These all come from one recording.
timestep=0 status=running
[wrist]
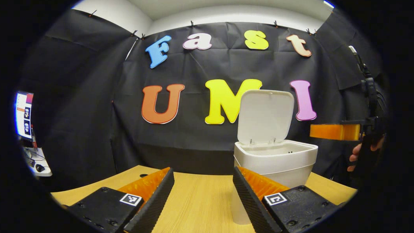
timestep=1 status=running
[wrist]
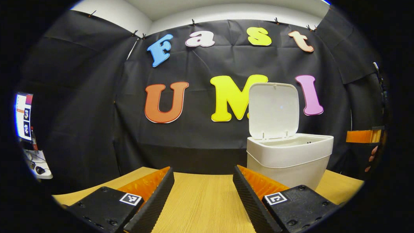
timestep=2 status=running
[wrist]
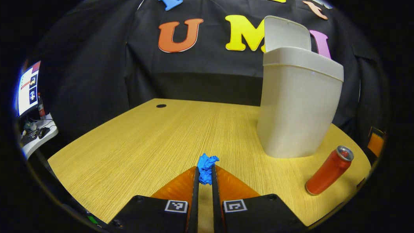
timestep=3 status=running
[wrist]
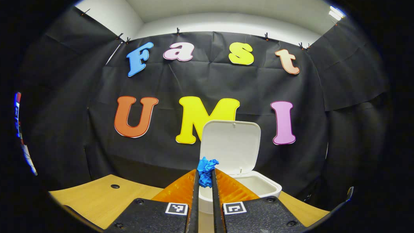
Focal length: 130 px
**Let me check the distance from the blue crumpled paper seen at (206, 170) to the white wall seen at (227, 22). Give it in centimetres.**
157.8 cm.

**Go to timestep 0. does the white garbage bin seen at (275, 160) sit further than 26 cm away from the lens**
No.

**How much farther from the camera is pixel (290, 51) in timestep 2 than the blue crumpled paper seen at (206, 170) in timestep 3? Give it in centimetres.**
3.0 cm.

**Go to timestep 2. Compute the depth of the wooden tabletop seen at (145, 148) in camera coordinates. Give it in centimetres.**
26.6 cm.

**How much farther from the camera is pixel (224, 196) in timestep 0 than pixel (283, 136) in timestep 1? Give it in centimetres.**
5.3 cm.

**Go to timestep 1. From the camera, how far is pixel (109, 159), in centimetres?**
58.0 cm.

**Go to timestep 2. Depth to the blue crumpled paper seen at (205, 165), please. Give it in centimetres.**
14.4 cm.

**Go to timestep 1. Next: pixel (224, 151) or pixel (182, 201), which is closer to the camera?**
Pixel (182, 201).

